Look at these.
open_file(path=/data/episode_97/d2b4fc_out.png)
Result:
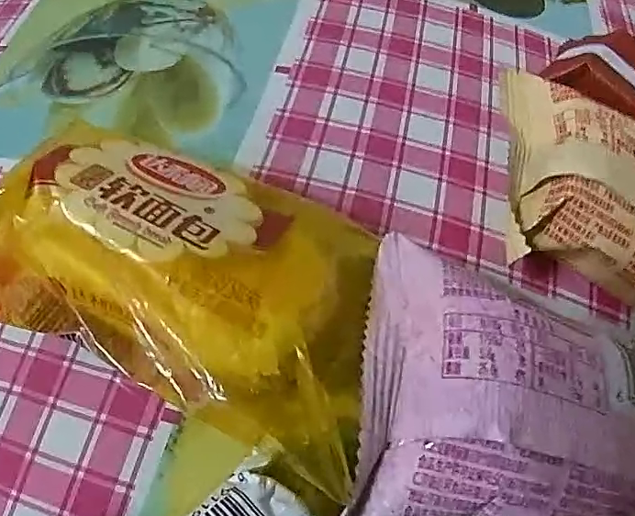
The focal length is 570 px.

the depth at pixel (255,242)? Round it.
11 centimetres.
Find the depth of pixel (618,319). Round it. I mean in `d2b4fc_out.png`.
15 centimetres.
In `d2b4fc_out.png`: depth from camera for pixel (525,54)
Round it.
20 centimetres.
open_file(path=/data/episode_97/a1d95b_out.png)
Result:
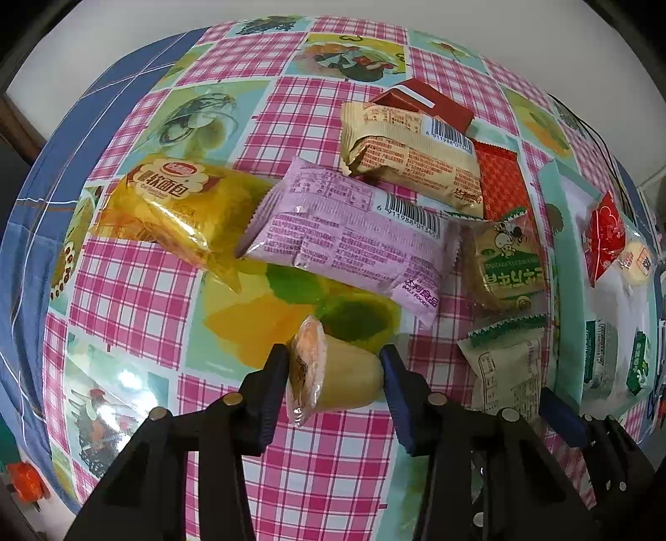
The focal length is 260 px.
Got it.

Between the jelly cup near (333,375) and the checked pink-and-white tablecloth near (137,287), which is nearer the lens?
The jelly cup.
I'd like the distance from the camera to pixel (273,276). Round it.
14 centimetres.
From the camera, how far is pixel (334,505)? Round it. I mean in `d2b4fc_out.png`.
10 centimetres.
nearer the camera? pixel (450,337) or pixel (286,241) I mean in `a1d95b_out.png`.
Pixel (286,241).
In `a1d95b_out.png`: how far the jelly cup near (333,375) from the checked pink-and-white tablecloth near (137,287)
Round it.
13 centimetres.
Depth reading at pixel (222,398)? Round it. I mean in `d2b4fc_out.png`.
10 centimetres.
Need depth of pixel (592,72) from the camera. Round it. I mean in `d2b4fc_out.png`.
17 centimetres.
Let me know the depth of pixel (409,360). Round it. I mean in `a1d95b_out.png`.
13 centimetres.
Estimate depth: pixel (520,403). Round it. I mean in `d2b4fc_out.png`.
9 centimetres.
